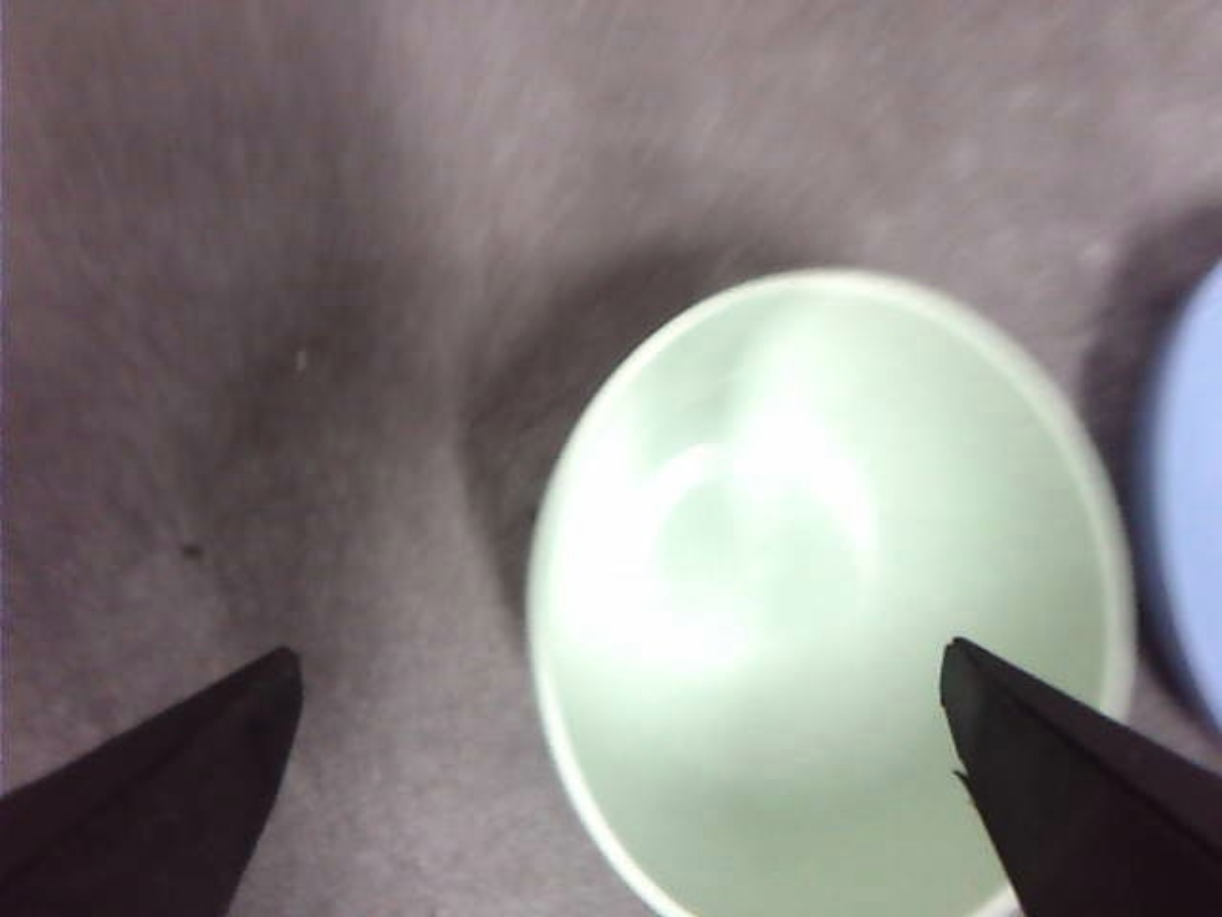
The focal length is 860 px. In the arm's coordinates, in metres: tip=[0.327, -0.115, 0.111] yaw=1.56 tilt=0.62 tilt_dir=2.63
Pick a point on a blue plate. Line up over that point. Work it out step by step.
Blue plate: at (1180, 444)
Where the gripper would land: (511, 647)
Offset right in the image ≈ 0.203 m
Offset up in the image ≈ 0.058 m
Image right, in the arm's axes = (cos(yaw), sin(yaw)) = (cos(1.56), sin(1.56)) = (0.011, 1.000)
Image up, in the arm's axes = (-sin(yaw), cos(yaw)) = (-1.000, 0.011)
Move = offset right * image right + offset up * image up = 0.203 * (0.011, 1.000) + 0.058 * (-1.000, 0.011) = (-0.056, 0.204) m
Target = tip + move = (0.327, -0.115) + (-0.056, 0.204) = (0.271, 0.089) m
Distance to move = sqrt((-0.056)^2 + 0.204^2) = 0.212 m
Lined up to begin with (within 0.02 m)? 0.212 >= 0.02, so no
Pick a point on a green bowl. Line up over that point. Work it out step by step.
Green bowl: at (825, 482)
Where the gripper would land: (511, 647)
Offset right in the image ≈ 0.087 m
Offset up in the image ≈ 0.044 m
Image right, in the arm's axes = (cos(yaw), sin(yaw)) = (cos(1.56), sin(1.56)) = (0.011, 1.000)
Image up, in the arm's axes = (-sin(yaw), cos(yaw)) = (-1.000, 0.011)
Move = offset right * image right + offset up * image up = 0.087 * (0.011, 1.000) + 0.044 * (-1.000, 0.011) = (-0.043, 0.087) m
Target = tip + move = (0.327, -0.115) + (-0.043, 0.087) = (0.284, -0.028) m
Distance to move = sqrt((-0.043)^2 + 0.087^2) = 0.097 m
Lined up to begin with (within 0.02 m)? 0.097 >= 0.02, so no
